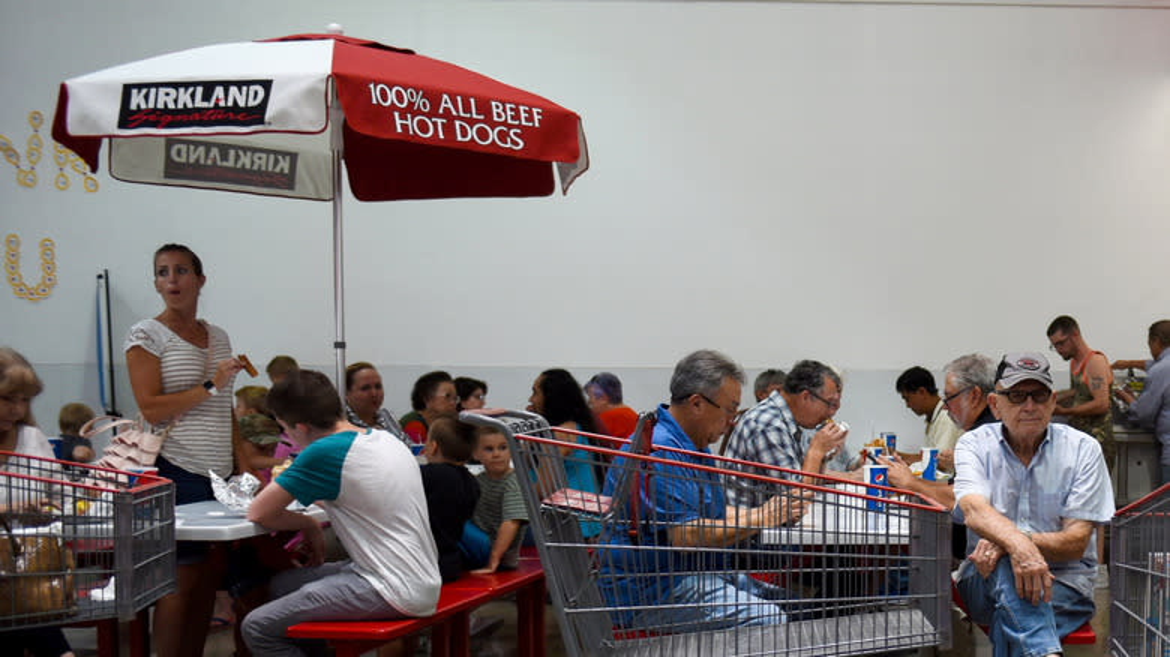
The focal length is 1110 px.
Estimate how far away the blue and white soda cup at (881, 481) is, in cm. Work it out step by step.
Edge pixels: (875, 464), (877, 512)
Physical size ≈ 18.3 cm
Size in pixels = √((877 − 875)² + (512 − 464)²) = 48 px
Distance from the camera = focal length × physical size / size in pixels = 1110 × 18.3 / 48 = 423.2 cm
